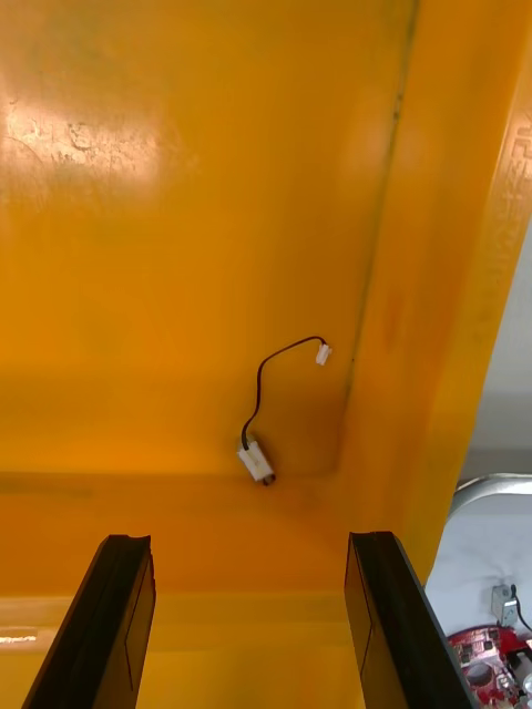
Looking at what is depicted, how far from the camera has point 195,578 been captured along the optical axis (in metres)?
0.17

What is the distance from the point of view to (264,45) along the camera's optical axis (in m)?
0.16

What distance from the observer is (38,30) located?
153mm

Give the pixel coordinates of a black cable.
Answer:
(259, 393)

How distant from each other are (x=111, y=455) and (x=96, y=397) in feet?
0.10

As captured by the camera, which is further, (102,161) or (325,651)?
(325,651)

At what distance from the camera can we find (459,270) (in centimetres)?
13.3

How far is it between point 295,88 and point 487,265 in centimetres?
10.0

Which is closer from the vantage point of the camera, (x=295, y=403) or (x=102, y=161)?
(x=102, y=161)

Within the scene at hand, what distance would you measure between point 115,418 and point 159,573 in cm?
7.2

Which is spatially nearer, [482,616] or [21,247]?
[21,247]

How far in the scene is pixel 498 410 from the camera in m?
0.23

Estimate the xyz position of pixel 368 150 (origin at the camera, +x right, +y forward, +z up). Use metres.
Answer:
(0.046, 0.178, 0.080)

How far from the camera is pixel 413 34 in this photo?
0.542 feet

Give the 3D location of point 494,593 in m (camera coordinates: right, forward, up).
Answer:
(0.150, 0.269, -0.156)

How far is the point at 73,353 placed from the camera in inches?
7.59

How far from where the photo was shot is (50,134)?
164 millimetres

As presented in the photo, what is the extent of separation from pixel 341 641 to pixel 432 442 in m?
0.10
